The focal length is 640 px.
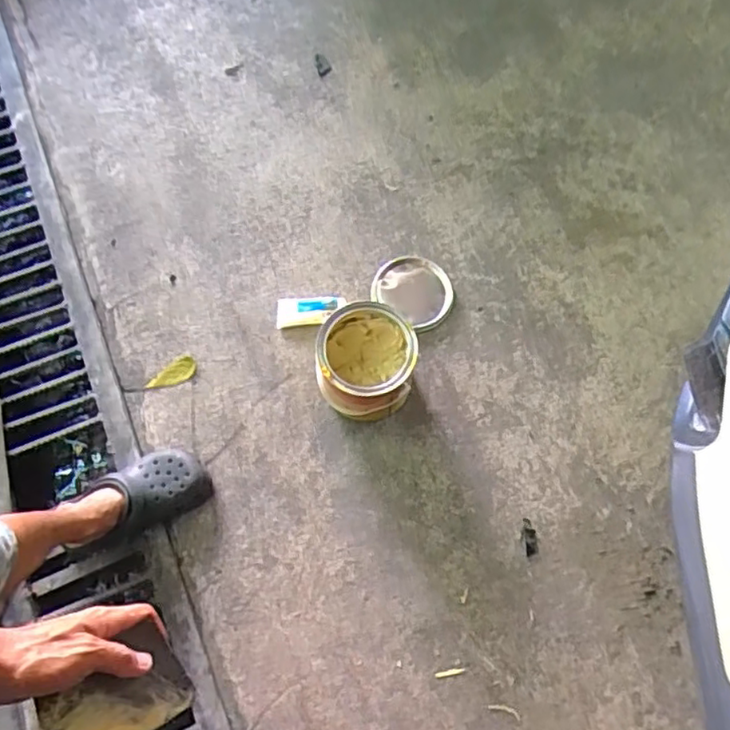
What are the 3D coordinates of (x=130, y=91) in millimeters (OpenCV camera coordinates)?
(-539, -629, 1466)

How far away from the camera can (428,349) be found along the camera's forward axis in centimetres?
117.1

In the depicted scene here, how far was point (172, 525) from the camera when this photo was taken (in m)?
1.101

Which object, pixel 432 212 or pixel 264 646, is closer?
pixel 264 646

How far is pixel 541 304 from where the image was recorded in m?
1.197

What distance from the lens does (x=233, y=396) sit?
1148 millimetres

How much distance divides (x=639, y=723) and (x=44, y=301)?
4.253 feet

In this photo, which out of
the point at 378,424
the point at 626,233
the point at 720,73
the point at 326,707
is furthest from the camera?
the point at 720,73

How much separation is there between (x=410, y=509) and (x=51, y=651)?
26.73 inches

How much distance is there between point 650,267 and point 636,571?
56.2 cm

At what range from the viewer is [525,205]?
1271 millimetres

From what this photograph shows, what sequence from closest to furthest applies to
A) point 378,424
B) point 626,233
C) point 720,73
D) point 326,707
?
point 326,707
point 378,424
point 626,233
point 720,73

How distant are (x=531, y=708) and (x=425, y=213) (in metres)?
0.888

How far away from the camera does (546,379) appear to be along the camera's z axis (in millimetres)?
1153

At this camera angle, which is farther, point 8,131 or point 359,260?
point 8,131

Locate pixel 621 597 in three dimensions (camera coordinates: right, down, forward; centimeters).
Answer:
(41.6, 37.5, 103.1)

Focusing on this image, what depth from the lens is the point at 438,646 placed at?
1010mm

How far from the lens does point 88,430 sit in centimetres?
120.0

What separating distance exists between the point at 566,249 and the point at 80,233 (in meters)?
0.996

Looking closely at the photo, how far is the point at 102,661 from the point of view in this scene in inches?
19.74

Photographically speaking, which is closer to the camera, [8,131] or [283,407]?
[283,407]

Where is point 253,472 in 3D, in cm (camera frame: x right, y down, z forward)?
(-19.4, 18.7, 110.9)

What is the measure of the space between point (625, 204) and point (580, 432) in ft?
1.624
